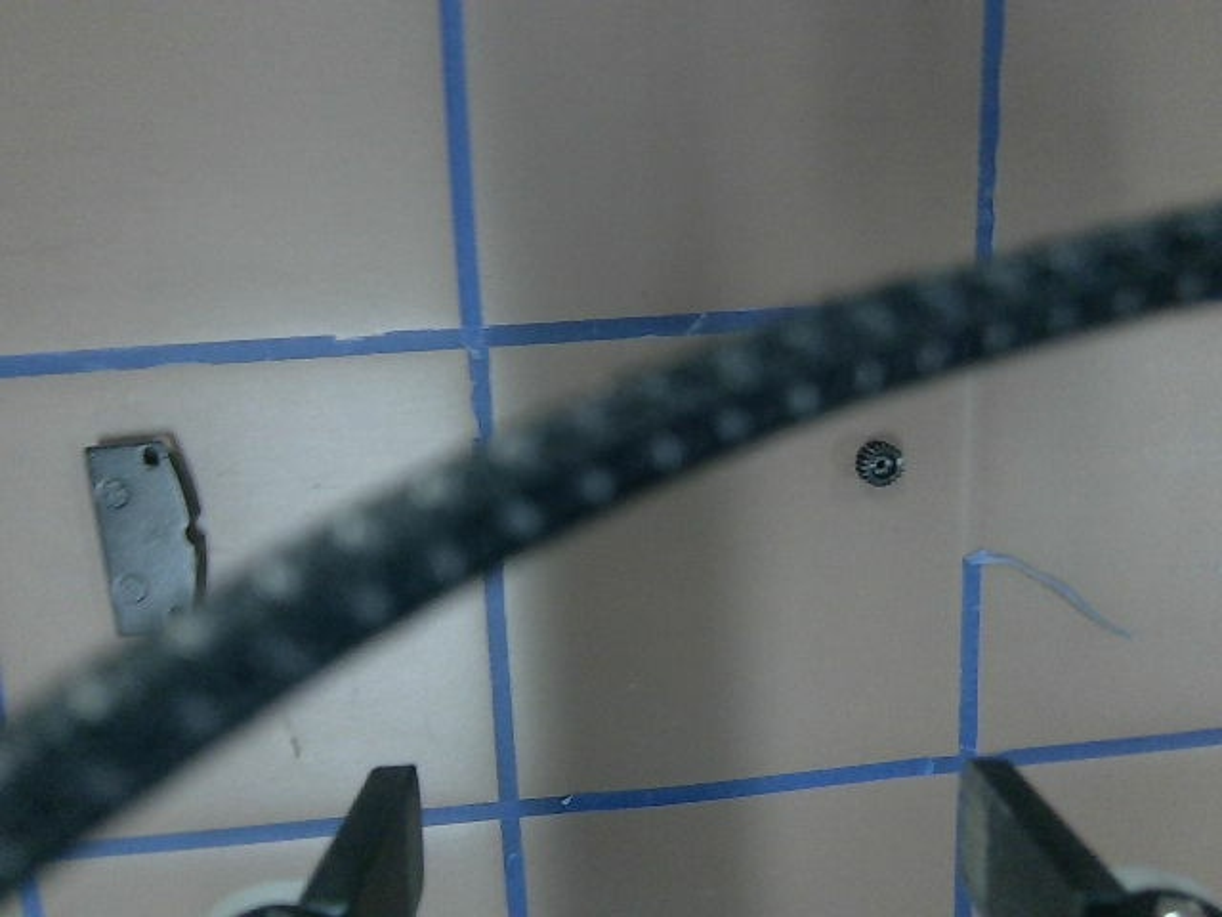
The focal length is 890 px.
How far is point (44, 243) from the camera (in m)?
0.388
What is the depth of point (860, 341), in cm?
19.2
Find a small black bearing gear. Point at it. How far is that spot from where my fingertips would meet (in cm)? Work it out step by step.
Where the fingertips would meet: at (684, 779), depth: about 16.0 cm
Small black bearing gear: at (881, 459), depth: about 42.8 cm
Forward = object depth - fingertip depth = 42.8 - 16.0 = 26.8 cm
Right of the fingertips: about 11.6 cm
Down from the fingertips: about -5.9 cm
Straight-line distance = sqrt(forward^2 + right^2 + down^2) = sqrt(26.8^2 + 11.6^2 + (-5.9)^2) = 29.8 cm
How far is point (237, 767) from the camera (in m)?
0.439
